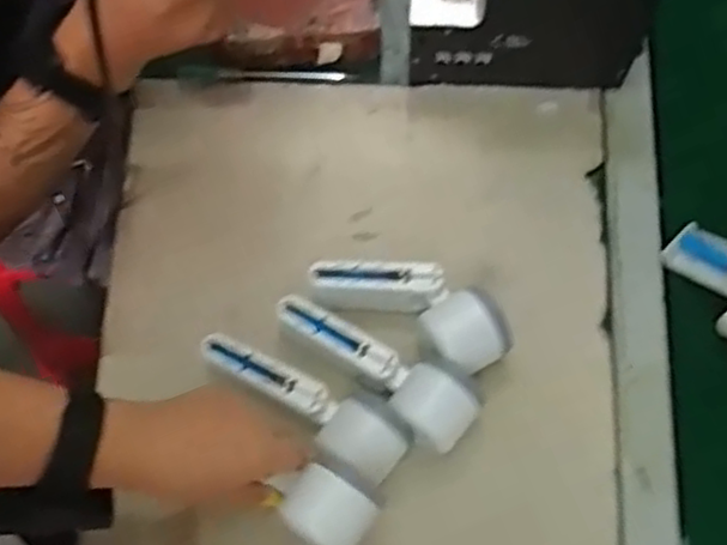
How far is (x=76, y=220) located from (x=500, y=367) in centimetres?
47.3

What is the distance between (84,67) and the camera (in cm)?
55.7

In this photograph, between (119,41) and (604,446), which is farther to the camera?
(604,446)

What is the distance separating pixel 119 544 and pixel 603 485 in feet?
1.18

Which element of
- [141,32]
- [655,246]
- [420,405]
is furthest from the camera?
[655,246]

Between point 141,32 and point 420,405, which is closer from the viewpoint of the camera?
point 141,32

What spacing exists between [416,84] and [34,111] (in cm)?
31.0

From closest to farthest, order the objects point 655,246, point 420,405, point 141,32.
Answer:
point 141,32
point 420,405
point 655,246

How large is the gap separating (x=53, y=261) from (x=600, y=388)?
1.897 ft

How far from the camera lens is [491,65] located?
67.4 cm

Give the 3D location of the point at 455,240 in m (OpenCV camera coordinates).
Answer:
(0.077, -0.026, 0.668)

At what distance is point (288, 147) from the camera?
691 millimetres

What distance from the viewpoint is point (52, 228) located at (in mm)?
836

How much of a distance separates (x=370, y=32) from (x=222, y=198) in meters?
0.19

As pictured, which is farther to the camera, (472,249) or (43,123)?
(472,249)

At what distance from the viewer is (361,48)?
0.71m

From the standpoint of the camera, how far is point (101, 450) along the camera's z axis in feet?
1.53

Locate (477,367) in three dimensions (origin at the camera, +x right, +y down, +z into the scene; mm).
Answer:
(87, 72, 599)

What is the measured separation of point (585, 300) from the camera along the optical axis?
638mm

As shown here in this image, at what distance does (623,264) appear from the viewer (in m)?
0.64

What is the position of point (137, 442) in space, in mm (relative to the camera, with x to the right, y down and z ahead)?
(-138, 104, 481)

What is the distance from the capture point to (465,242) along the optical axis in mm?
667

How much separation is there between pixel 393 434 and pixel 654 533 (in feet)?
0.68
